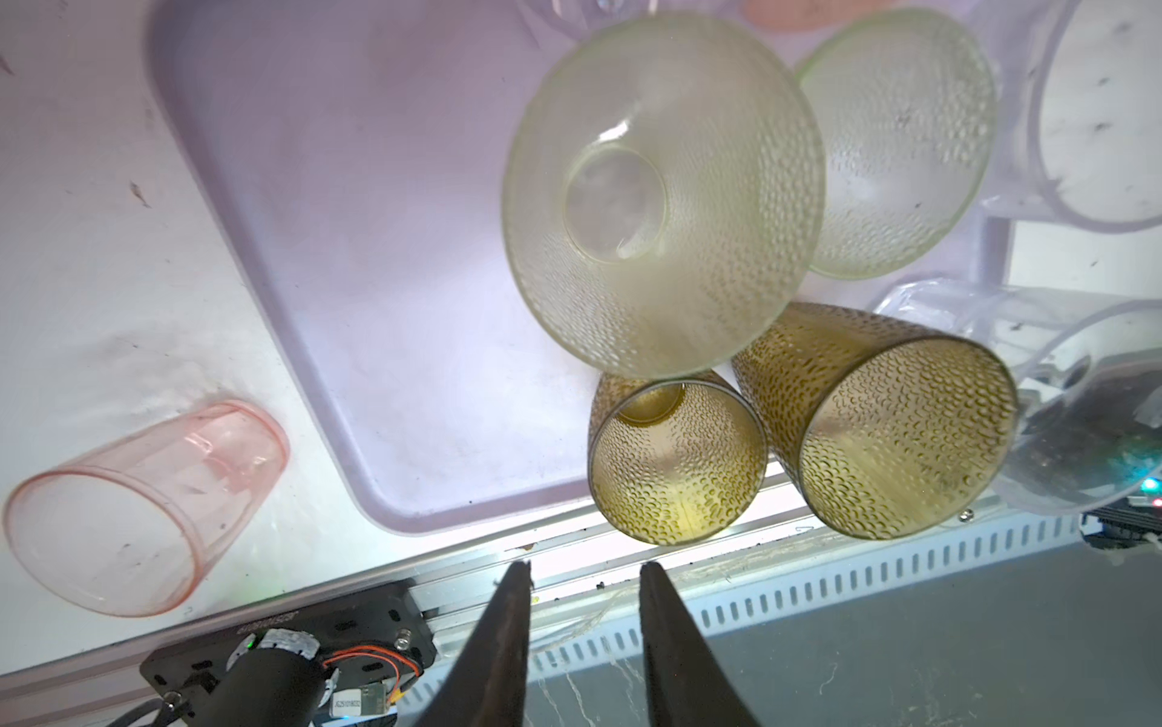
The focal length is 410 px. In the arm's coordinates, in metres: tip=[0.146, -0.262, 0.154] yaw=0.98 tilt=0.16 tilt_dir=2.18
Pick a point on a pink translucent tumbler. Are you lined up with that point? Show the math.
Pink translucent tumbler: at (115, 566)
Spot straight below the gripper: (567, 370)
Offset right in the image ≈ -0.214 m
Offset up in the image ≈ -0.068 m
Image right, in the arm's axes = (cos(yaw), sin(yaw)) = (cos(0.98), sin(0.98)) = (0.557, 0.830)
Image up, in the arm's axes = (-sin(yaw), cos(yaw)) = (-0.830, 0.557)
Move = offset right × image right + offset up × image up = -0.214 × (0.557, 0.830) + (-0.068) × (-0.830, 0.557) = (-0.063, -0.215) m
New position = tip + move = (0.146, -0.262) + (-0.063, -0.215) = (0.083, -0.477) m
Distance to move = √((-0.063)² + (-0.215)²) = 0.224 m
Lined up (within 0.02 m)? 0.224 ≥ 0.02, so no
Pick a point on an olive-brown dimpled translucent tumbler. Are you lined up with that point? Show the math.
Olive-brown dimpled translucent tumbler: at (885, 402)
Spot straight below the gripper: (567, 370)
Offset right in the image ≈ 0.146 m
Offset up in the image ≈ -0.001 m
Image right, in the arm's axes = (cos(yaw), sin(yaw)) = (cos(0.98), sin(0.98)) = (0.557, 0.830)
Image up, in the arm's axes = (-sin(yaw), cos(yaw)) = (-0.830, 0.557)
Move = offset right × image right + offset up × image up = 0.146 × (0.557, 0.830) + (-0.001) × (-0.830, 0.557) = (0.082, 0.121) m
New position = tip + move = (0.146, -0.262) + (0.082, 0.121) = (0.228, -0.141) m
Distance to move = √(0.082² + 0.121²) = 0.146 m
Lined up (within 0.02 m)? 0.146 ≥ 0.02, so no
